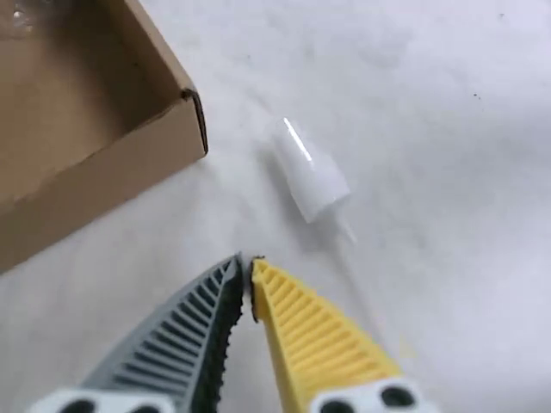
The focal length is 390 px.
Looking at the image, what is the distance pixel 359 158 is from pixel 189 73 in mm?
103

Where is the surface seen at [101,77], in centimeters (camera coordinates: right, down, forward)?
(-9.6, -7.2, 21.4)

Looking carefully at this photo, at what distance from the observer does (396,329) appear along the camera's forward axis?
0.561ft

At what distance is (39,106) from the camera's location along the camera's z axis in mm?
208

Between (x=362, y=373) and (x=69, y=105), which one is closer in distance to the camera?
(x=362, y=373)

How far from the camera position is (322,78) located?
21.3 centimetres

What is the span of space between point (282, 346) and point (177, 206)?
0.11 metres

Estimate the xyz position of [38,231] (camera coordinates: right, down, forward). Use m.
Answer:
(-0.099, 0.009, 0.162)

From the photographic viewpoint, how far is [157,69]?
17.2 centimetres

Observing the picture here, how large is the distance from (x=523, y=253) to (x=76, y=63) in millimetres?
252

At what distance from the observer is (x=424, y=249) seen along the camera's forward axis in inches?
7.19

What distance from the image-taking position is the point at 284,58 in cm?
21.6

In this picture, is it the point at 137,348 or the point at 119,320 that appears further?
the point at 119,320

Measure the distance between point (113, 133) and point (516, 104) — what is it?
21.5 cm

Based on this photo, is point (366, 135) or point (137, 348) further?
point (366, 135)

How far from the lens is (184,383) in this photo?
0.267 ft

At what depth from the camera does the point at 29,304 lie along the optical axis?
6.85 inches

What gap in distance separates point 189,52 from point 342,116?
0.300ft

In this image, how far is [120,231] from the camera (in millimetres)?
184

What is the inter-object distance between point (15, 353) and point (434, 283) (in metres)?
0.19

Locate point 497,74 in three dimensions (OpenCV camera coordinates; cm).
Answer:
(12.2, -7.4, 21.6)
